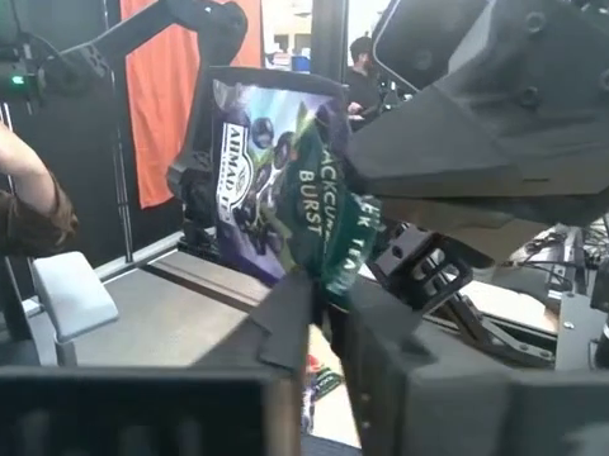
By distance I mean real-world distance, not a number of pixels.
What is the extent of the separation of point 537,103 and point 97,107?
227.6 centimetres

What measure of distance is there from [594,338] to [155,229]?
2446mm

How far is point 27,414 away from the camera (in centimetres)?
3.3

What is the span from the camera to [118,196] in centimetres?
226.5

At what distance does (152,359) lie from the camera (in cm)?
170.6

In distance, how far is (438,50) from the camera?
17.5 cm

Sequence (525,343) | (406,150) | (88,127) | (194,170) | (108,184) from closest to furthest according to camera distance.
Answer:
(406,150) → (525,343) → (194,170) → (88,127) → (108,184)

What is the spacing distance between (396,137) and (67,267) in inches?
30.53

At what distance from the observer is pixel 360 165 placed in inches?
3.74

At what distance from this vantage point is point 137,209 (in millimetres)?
2401

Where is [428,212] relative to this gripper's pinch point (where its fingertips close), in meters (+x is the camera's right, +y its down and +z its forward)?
(0.029, -0.022, 0.002)

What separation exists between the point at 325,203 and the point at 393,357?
0.043 metres

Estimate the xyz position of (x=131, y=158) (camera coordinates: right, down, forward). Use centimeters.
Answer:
(-97.5, -38.9, 225.4)

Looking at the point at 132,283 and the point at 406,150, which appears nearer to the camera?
the point at 406,150

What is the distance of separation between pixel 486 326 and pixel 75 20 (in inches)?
78.55

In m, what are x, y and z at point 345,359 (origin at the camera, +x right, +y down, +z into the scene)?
(0.009, 0.029, 0.092)

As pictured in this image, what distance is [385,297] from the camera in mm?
88

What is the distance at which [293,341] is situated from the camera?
0.068 metres

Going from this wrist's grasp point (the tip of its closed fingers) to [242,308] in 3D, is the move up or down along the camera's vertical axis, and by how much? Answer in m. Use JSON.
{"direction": "down", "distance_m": 0.394}

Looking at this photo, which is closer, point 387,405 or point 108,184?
point 387,405

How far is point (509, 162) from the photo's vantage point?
0.100m

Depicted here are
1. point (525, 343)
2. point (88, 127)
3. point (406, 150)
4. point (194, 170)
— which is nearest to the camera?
point (406, 150)

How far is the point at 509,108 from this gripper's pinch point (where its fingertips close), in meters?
0.071

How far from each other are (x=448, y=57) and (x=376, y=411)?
6.03 inches

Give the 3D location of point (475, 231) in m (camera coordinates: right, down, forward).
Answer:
(0.051, 0.001, 0.126)

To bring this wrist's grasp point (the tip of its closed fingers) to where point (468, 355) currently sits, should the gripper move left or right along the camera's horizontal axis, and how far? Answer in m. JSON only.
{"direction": "right", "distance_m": 0.021}

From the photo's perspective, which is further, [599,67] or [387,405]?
[599,67]
